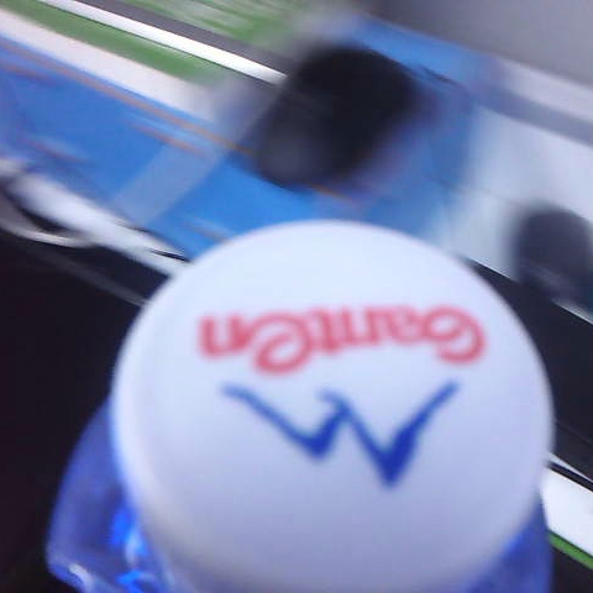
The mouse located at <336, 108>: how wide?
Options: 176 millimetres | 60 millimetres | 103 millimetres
60 millimetres
